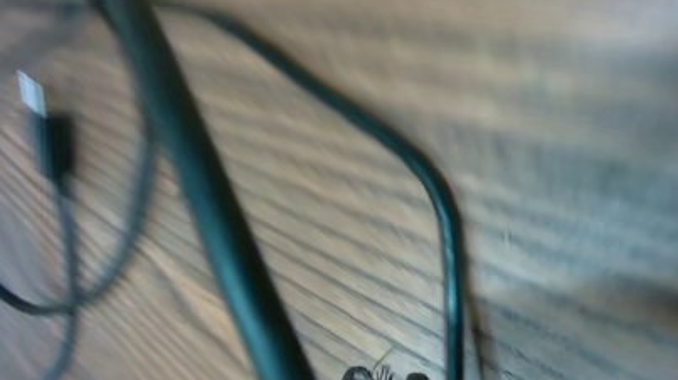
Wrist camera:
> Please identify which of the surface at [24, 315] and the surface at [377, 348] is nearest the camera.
surface at [377, 348]
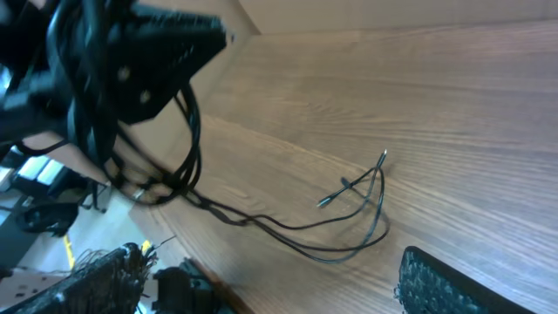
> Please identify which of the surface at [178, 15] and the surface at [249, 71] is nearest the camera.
surface at [178, 15]
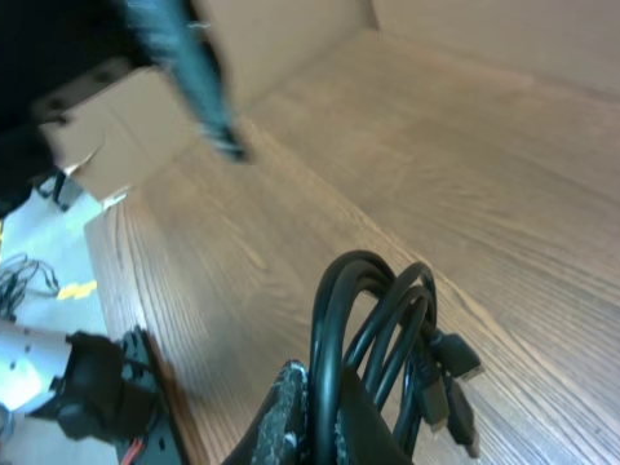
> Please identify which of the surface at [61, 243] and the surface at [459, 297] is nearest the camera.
surface at [459, 297]
